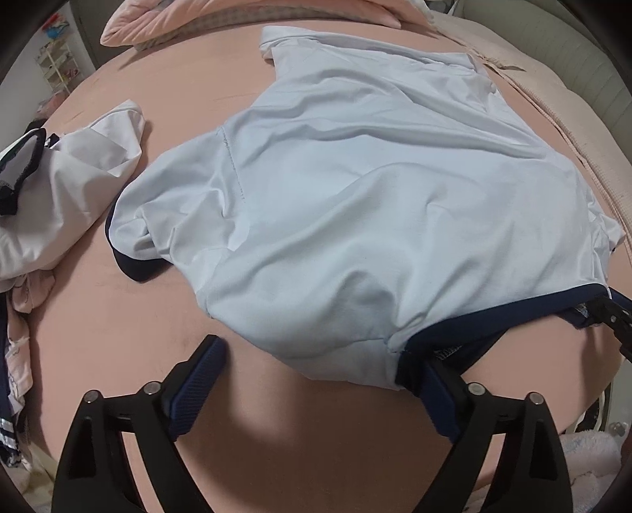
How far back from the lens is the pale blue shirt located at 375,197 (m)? The pale blue shirt located at 375,197 sits about 0.109 m away.
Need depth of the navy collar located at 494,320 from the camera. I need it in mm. 96 mm from the camera.
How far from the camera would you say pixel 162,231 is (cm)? 12.3 cm, roughly.
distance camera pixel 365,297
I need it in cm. Somewhere near 9.9 cm.
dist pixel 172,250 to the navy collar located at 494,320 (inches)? Just about 6.8 in.
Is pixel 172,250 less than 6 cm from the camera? no
